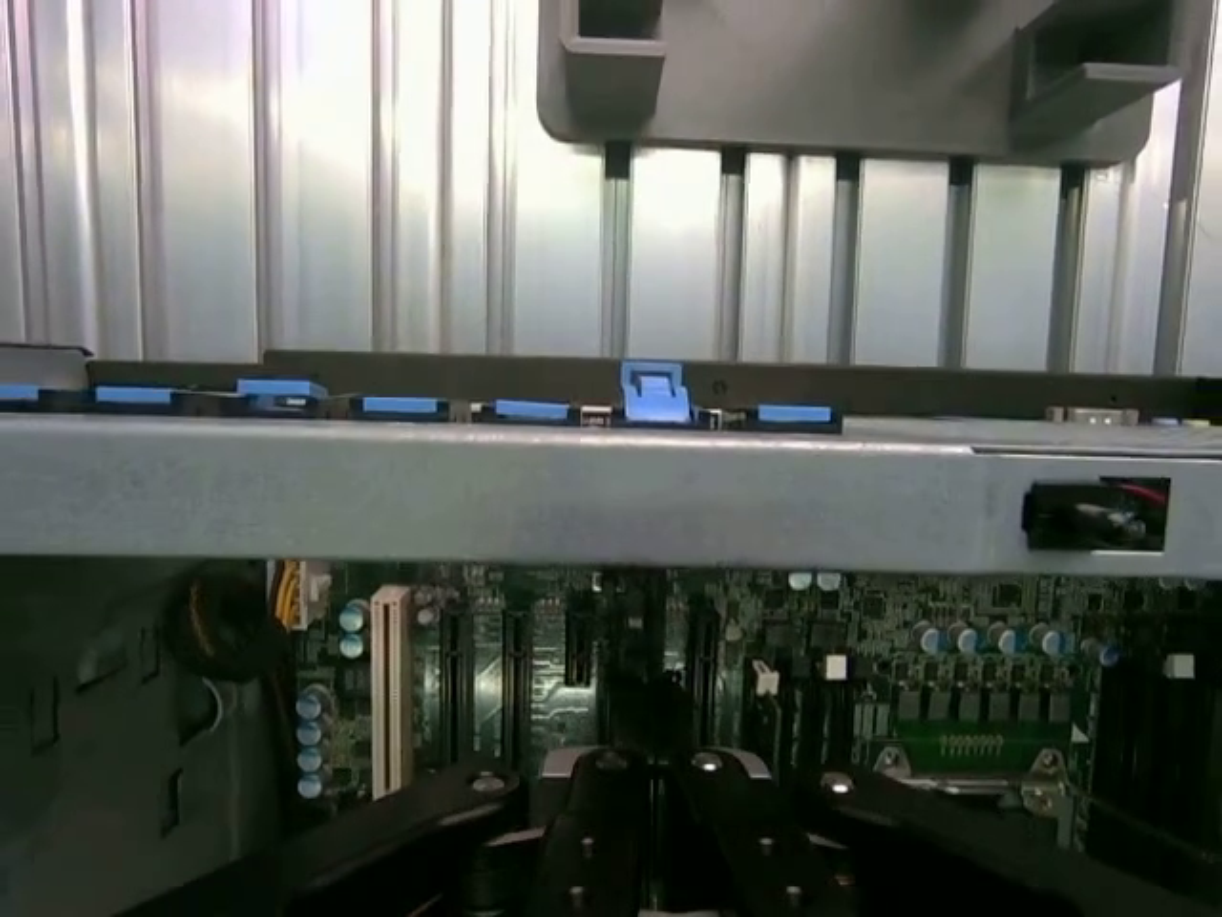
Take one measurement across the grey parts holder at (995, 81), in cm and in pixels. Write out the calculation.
Real size ~ 18.8 cm
Edge pixels: (539, 83), (1169, 83)
Size in the image = 1169 - 539 = 630 px
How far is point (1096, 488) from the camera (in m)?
0.097
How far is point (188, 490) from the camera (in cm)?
9.3
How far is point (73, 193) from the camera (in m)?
0.247
